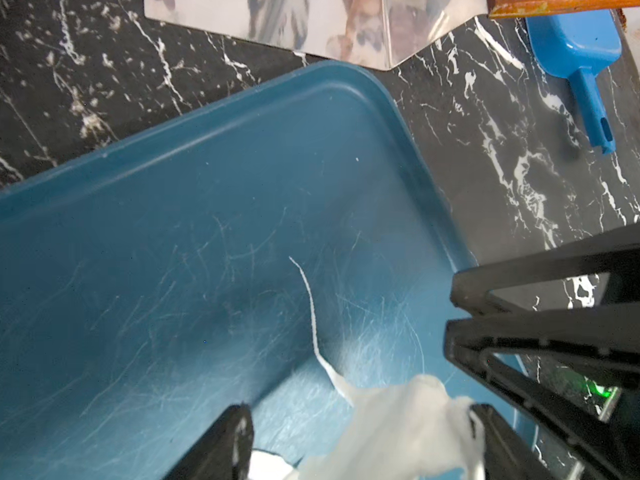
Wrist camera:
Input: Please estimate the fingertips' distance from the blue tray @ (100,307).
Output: approximately 11.0 cm
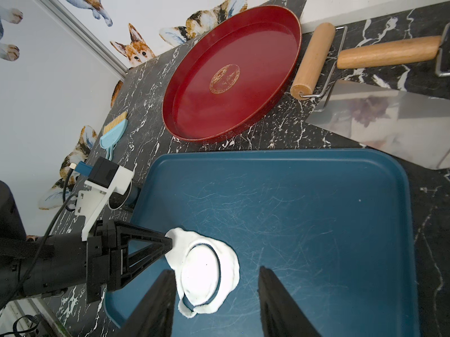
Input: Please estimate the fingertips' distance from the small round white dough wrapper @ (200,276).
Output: approximately 17.0 cm
